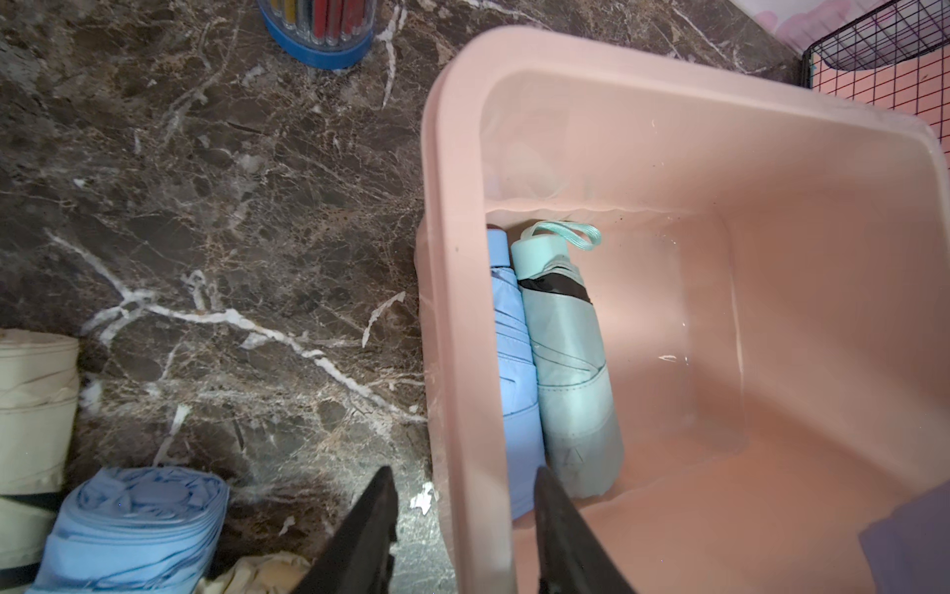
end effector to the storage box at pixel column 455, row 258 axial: 1.3 centimeters
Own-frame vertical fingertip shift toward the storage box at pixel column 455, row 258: up
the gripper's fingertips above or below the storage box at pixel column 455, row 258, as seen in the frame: below
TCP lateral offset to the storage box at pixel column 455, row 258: 0.2 centimeters left
